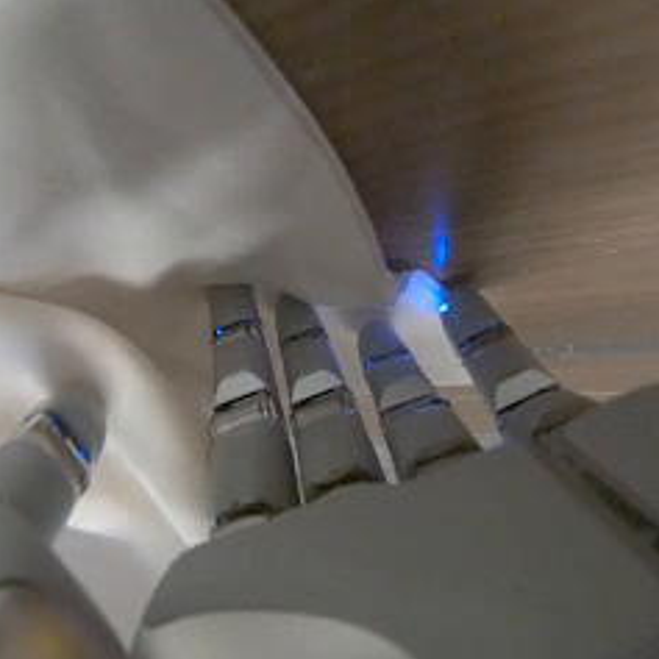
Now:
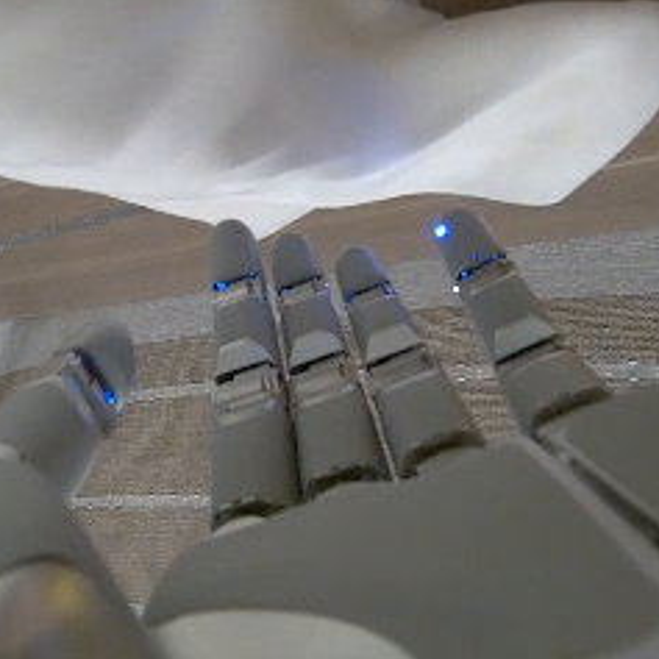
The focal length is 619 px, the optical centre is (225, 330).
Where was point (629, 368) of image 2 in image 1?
hidden
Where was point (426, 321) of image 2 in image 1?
hidden
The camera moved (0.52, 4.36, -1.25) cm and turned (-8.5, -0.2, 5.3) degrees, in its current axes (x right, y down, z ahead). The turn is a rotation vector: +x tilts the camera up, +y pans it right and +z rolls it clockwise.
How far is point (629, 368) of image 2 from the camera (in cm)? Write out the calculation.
In image 1: hidden, so can't triangulate
Depth by eye ≈ 46.2 cm
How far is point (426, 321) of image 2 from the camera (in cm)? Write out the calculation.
In image 1: hidden, so can't triangulate
Depth by eye ≈ 54.1 cm
